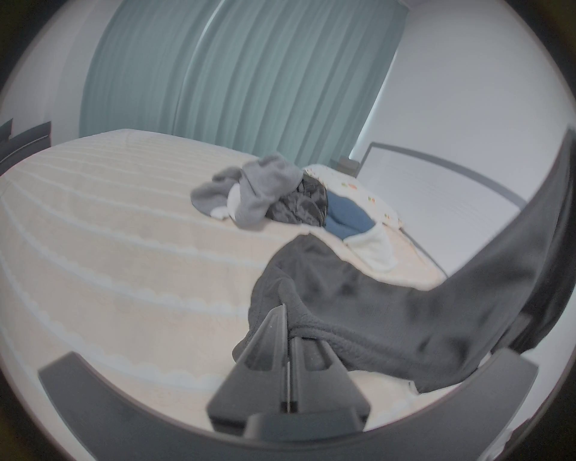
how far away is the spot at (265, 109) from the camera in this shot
About 1128 mm.
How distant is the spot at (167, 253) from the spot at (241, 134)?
About 1397 mm.
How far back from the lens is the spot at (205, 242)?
About 220 mm.
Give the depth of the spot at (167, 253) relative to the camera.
About 176 mm.
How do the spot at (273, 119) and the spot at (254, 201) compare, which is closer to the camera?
The spot at (254, 201).
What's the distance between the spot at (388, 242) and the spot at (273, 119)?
About 1357 mm.
